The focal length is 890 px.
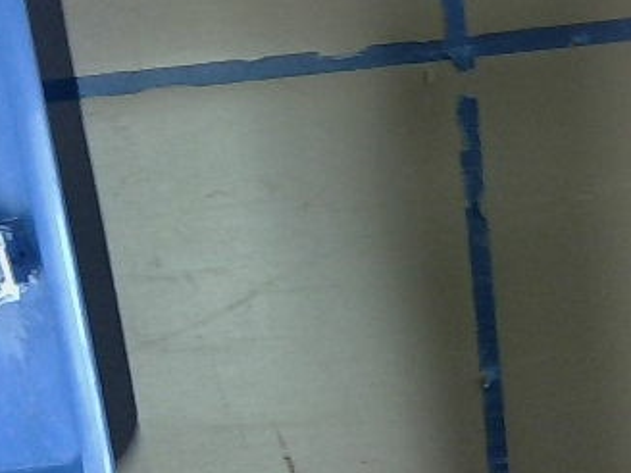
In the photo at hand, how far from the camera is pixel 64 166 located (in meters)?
0.412

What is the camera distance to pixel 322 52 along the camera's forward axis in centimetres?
39.5

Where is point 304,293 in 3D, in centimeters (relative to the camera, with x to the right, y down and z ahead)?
(-0.5, 2.7, 42.3)

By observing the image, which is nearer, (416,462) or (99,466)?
(99,466)

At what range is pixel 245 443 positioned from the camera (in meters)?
0.443

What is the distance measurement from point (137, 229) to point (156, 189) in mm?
22

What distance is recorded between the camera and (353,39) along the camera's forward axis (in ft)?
1.288

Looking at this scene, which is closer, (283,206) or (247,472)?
(283,206)

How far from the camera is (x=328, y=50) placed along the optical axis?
1.294 ft

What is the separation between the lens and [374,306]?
42.4 centimetres

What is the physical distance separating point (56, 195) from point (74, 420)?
0.398 feet

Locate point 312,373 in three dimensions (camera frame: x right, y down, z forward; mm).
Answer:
(-1, 66, 433)

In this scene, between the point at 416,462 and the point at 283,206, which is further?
the point at 416,462

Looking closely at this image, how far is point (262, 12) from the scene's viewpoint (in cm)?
39.1

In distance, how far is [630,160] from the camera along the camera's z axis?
0.403 meters

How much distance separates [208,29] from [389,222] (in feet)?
0.392

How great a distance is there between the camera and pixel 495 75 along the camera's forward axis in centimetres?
39.5

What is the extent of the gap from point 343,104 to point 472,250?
91mm

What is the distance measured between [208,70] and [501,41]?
0.429ft

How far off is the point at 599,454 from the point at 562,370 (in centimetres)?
4.9

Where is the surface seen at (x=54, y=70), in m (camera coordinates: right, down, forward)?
(-0.117, -0.075, 0.400)
